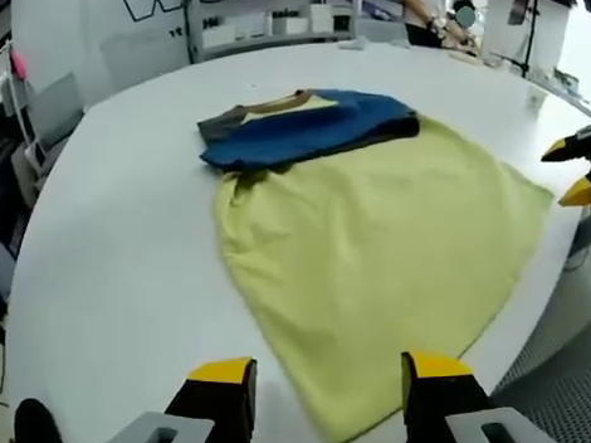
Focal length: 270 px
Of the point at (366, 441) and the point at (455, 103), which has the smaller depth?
the point at (366, 441)
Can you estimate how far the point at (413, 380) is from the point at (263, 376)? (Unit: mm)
around 92 mm
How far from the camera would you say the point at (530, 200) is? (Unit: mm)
around 226 mm
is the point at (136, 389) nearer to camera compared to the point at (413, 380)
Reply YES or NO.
NO
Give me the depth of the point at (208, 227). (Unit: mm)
around 226 mm
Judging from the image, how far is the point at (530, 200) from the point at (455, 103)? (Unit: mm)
around 323 mm
